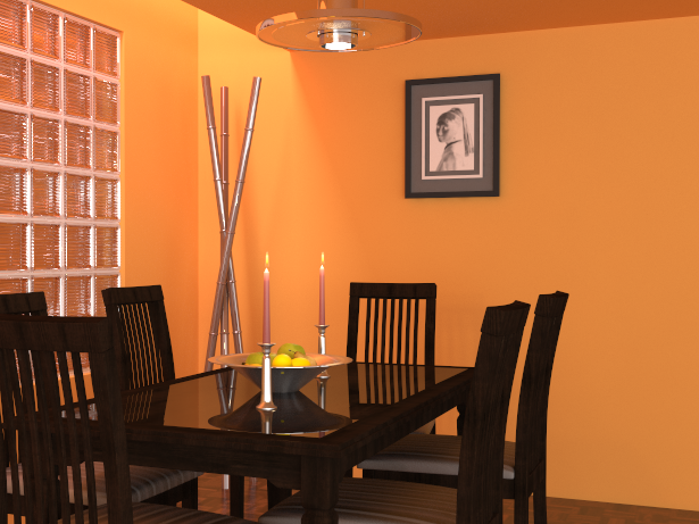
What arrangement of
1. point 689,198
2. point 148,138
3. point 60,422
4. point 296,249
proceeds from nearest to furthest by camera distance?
point 60,422 → point 689,198 → point 148,138 → point 296,249

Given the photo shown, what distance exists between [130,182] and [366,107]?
0.98 metres

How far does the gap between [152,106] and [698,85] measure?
199cm

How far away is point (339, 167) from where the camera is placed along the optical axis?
4.03 meters

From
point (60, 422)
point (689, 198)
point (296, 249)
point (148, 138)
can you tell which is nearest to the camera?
point (60, 422)

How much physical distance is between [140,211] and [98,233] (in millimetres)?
274

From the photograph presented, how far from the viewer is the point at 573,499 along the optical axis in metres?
3.74

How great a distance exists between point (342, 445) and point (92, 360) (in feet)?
1.52

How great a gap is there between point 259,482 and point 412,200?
1247 mm

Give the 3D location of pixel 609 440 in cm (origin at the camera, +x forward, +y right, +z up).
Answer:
(370, 93, -64)

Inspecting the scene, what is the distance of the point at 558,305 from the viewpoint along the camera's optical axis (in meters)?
2.40

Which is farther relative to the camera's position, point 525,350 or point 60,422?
point 525,350

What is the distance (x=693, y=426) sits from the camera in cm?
361

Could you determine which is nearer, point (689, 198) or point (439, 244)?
point (689, 198)

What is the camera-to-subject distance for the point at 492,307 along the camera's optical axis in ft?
5.92

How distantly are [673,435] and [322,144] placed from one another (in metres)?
1.70

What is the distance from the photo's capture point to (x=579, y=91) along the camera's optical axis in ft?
12.2

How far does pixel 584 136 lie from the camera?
3.73 m

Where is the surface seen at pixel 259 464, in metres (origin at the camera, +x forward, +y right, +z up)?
(1.77, -0.16, -0.36)

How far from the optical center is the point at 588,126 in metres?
3.72

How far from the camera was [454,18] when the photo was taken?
3.57 meters

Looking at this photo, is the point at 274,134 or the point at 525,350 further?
the point at 274,134

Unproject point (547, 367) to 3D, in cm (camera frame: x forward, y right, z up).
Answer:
(259, 49, -27)
